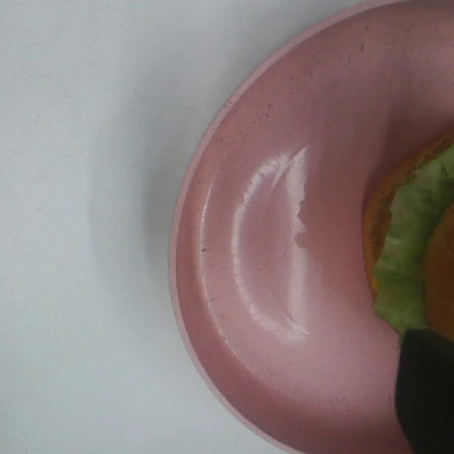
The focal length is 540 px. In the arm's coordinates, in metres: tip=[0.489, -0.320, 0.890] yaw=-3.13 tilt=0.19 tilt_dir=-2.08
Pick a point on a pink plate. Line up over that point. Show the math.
Pink plate: pixel (265, 269)
Spot straight below the gripper: (147, 254)
Offset right in the picture ≈ 0.054 m
Offset up in the picture ≈ -0.007 m
Picture right, in the arm's axes = (cos(yaw), sin(yaw)) = (cos(-3.13), sin(-3.13)) = (-1.000, -0.012)
Picture up, in the arm's axes = (-sin(yaw), cos(yaw)) = (0.012, -1.000)
Move = offset right · picture right + offset up · picture up = 0.054 · (-1.000, -0.012) + (-0.007) · (0.012, -1.000) = (-0.054, 0.006) m
Target = tip + move = (0.489, -0.320) + (-0.054, 0.006) = (0.435, -0.314) m
Length of the move = √((-0.054)² + 0.006²) = 0.054 m
Lined up already (within 0.02 m)? 0.054 ≥ 0.02, so no
